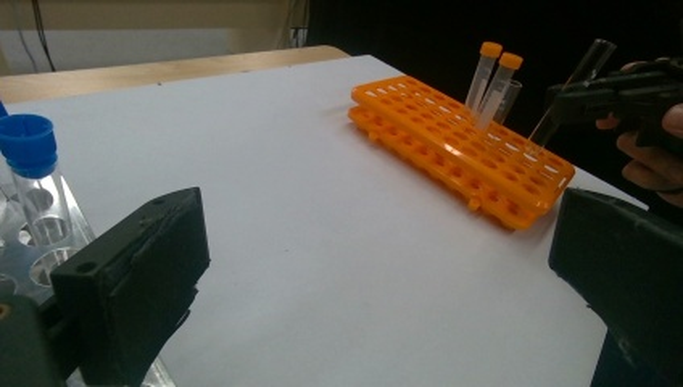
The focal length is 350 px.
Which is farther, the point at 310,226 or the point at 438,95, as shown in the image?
the point at 438,95

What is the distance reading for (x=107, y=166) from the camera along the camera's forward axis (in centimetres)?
29.4

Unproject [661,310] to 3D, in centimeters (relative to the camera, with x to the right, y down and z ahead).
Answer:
(5.9, 2.2, 6.4)

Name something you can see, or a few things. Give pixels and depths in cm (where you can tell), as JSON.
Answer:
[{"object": "clear glass test tube", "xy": [574, 84]}, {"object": "orange tube rack", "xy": [450, 149], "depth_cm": 35.5}]

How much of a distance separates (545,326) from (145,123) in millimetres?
405

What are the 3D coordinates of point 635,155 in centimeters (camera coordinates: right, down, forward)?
(26.0, -3.4, 30.6)

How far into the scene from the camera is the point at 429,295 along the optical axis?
0.268m

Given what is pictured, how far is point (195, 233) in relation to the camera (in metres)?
0.082

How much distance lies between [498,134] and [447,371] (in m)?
0.280

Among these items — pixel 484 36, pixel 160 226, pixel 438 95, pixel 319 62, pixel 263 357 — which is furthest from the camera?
pixel 484 36

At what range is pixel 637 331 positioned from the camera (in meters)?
0.069

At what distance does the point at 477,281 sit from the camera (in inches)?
11.44

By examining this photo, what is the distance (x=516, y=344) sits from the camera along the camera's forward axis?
0.828ft

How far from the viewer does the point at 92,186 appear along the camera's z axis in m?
0.274

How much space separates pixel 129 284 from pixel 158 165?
282 millimetres

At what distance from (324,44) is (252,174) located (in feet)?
4.273

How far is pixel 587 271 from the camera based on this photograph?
0.080 m

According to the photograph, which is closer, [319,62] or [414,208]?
[414,208]
